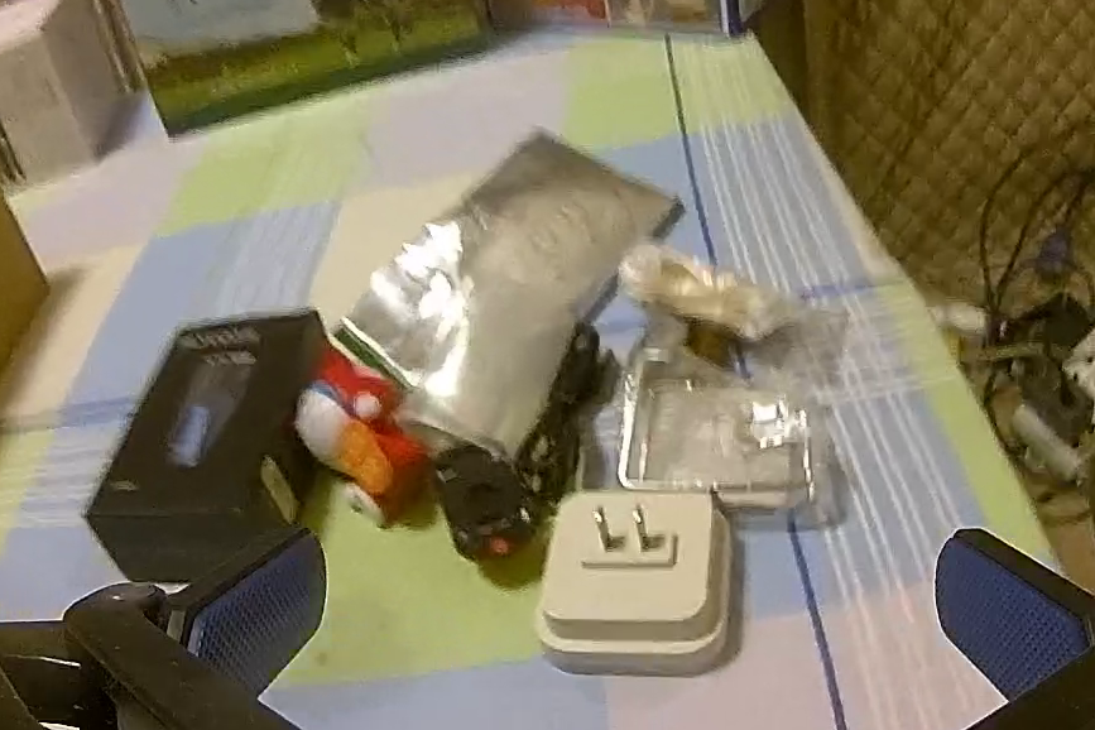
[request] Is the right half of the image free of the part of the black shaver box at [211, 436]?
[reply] yes
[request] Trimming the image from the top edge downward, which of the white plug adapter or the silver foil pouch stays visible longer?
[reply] the white plug adapter
